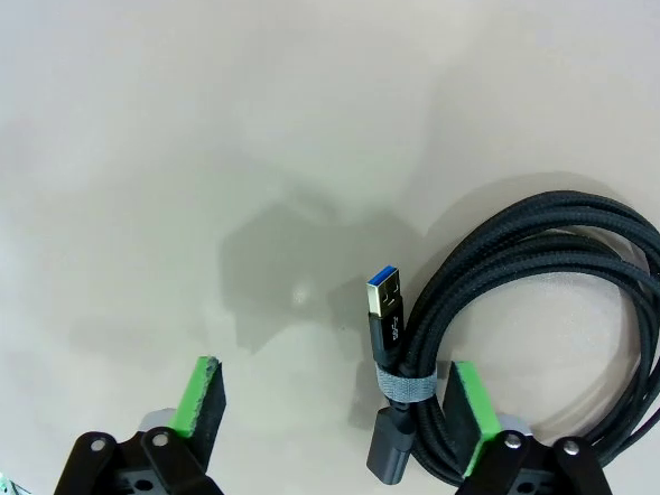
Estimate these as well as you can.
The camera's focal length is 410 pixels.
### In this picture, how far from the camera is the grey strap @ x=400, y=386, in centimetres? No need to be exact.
14 cm

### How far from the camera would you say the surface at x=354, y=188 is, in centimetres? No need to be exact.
13 cm

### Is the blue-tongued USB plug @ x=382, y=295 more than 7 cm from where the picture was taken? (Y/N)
Y

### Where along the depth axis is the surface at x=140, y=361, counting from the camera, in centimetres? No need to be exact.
18 cm

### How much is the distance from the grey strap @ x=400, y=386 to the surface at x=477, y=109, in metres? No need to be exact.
0.10 m

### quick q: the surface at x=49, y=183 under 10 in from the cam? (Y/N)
Y

